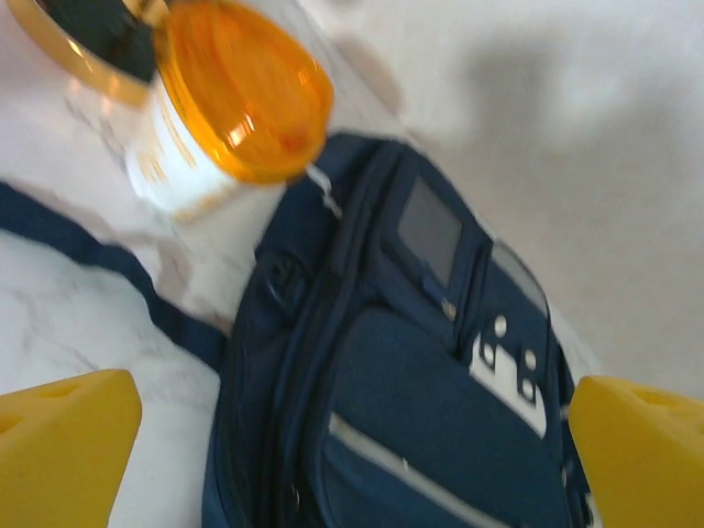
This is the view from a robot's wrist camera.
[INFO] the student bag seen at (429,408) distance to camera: 0.29 meters
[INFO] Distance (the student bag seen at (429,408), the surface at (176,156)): 0.22 meters
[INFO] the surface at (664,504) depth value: 0.07 meters
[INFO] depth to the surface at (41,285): 0.21 meters
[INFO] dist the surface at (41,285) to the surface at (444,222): 0.32 meters
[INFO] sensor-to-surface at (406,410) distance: 0.28 meters
